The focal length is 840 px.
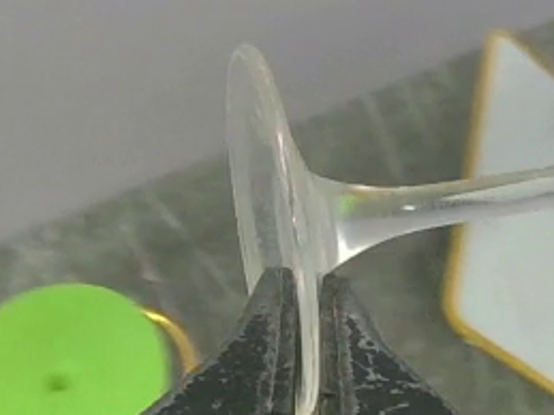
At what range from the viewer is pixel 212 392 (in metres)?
0.094

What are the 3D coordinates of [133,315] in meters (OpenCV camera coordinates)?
(-0.052, 0.039, 0.309)

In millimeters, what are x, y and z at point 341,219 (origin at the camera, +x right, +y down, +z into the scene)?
(12, 2, 155)

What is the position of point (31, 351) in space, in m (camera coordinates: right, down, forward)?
(-0.087, 0.051, 0.301)

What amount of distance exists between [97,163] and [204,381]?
0.647m

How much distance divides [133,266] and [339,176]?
0.671ft

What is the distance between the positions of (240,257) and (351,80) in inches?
8.50

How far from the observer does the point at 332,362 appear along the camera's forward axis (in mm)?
103

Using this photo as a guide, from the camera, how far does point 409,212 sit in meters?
0.159

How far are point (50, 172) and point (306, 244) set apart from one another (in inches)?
23.06

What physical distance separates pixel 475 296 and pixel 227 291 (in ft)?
0.755

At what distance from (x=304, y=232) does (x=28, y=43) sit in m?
0.498

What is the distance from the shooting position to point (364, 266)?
72.2 centimetres

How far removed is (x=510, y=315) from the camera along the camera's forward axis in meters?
0.568

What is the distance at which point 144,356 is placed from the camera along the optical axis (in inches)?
11.83

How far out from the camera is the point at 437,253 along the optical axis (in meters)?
0.731

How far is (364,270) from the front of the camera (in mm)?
720

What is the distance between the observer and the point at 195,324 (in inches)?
27.07
